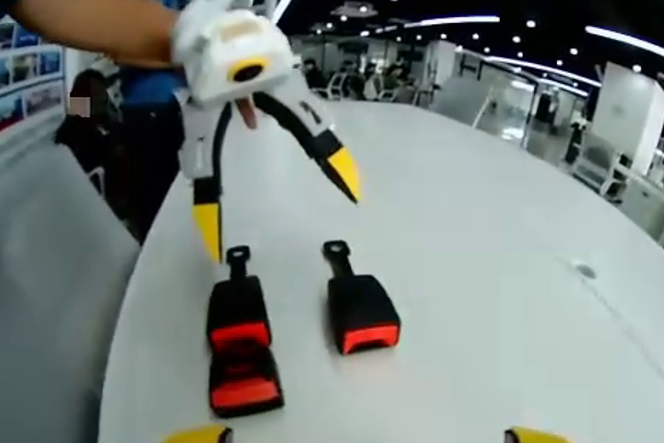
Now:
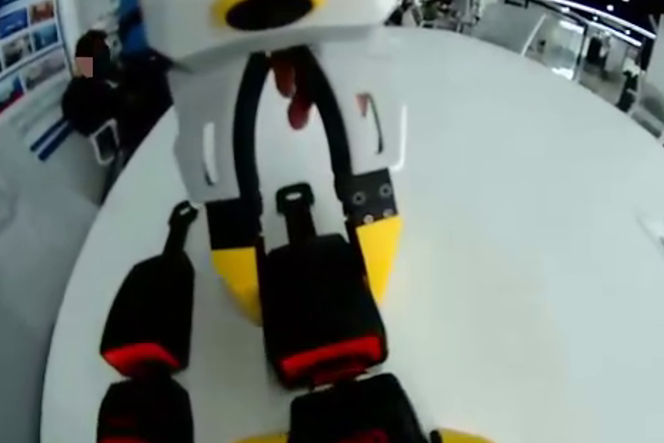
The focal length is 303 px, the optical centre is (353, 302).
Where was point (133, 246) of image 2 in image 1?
[190, 275]
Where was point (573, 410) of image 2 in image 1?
[511, 357]
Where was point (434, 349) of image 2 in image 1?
[421, 327]
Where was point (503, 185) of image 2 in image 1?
[451, 237]
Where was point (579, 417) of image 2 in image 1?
[516, 360]
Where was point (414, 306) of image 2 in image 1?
[405, 307]
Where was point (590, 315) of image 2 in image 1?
[515, 308]
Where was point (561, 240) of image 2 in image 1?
[493, 268]
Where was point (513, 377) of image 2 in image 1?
[469, 340]
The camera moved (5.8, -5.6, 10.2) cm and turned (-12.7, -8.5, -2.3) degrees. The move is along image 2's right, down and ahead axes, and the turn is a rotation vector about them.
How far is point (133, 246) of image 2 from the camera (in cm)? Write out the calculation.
Match in image 1: (190, 275)
Lens distortion: too large to triangulate
Depth: about 20.8 cm
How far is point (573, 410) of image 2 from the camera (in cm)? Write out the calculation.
Match in image 1: (511, 357)
Lens distortion: too large to triangulate
Depth: about 12.6 cm
